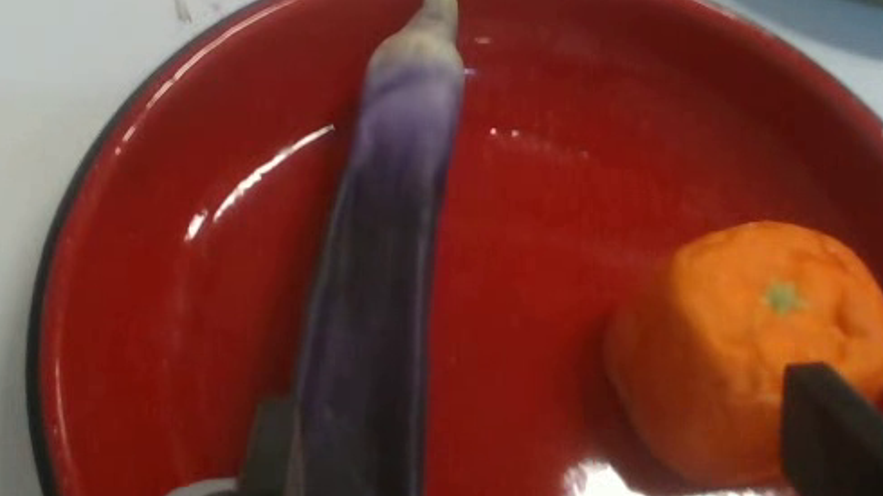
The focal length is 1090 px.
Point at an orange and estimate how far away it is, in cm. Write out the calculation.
Location: (754, 345)
Endpoints: (639, 440), (856, 255)
Span in the image = √((856 − 639)² + (440 − 255)²) = 285 px
Actual span ≈ 7.1 cm
Distance = focal length × actual span ÷ span in the image = 1090 × 7.1 ÷ 285 = 27.2 cm
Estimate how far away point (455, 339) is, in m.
0.31
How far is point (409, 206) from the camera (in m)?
0.29
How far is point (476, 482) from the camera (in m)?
0.29
